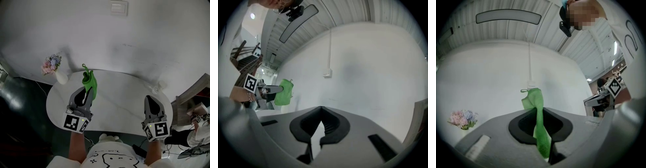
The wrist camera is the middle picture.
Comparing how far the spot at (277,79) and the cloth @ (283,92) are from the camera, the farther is the spot at (277,79).
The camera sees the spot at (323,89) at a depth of 52.5 cm.
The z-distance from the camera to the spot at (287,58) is 176.3 cm.
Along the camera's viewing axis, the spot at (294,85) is 85.4 cm out.
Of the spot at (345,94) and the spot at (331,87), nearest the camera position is the spot at (345,94).
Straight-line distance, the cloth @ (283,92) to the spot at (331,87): 39.8 cm.
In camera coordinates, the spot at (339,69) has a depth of 48.2 cm.
